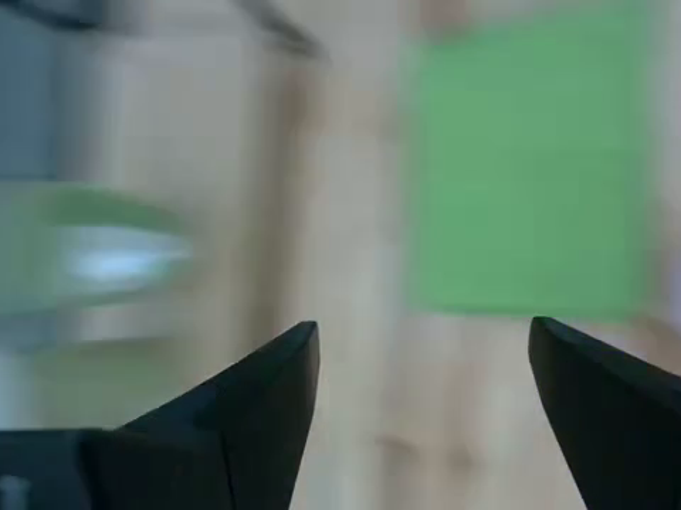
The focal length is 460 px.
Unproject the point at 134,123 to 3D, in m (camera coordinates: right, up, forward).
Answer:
(-0.176, 0.112, 0.409)

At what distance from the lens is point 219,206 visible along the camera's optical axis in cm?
36.5

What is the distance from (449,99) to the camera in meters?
0.309

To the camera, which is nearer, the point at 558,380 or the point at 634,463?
the point at 634,463

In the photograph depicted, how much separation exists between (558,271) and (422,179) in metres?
0.110

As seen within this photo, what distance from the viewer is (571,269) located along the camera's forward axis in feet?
0.904

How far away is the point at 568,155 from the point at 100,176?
387 mm

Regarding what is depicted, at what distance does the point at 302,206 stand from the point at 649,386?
1.093 feet

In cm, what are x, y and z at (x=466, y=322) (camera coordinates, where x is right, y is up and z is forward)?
(9.0, -4.8, 32.1)

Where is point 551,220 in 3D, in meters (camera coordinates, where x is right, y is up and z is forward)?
(0.134, 0.022, 0.282)

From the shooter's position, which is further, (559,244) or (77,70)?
(77,70)

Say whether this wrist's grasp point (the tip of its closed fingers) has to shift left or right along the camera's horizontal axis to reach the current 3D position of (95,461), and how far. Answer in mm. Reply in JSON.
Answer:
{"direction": "left", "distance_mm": 39}

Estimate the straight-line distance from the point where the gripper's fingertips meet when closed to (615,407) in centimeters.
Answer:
4.6

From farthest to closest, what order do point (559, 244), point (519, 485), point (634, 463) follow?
point (519, 485)
point (559, 244)
point (634, 463)

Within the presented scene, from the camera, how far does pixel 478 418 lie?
0.316m

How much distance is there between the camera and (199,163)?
37.5cm

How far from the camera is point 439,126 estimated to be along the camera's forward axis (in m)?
0.313

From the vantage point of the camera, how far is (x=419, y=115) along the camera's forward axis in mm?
319

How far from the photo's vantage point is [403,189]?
1.128 feet

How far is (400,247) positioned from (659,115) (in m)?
0.188

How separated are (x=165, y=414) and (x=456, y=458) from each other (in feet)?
1.002

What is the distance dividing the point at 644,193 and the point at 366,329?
21.2 cm

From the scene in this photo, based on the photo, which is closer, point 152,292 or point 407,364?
point 407,364

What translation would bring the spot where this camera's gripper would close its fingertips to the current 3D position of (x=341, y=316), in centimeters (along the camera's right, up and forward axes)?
(-1.8, -2.9, 25.9)

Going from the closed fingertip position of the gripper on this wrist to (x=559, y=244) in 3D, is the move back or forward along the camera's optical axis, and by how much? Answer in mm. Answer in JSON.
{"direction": "forward", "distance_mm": 171}

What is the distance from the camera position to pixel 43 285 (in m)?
0.295

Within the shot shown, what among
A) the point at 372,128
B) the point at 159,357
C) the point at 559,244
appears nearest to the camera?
the point at 559,244
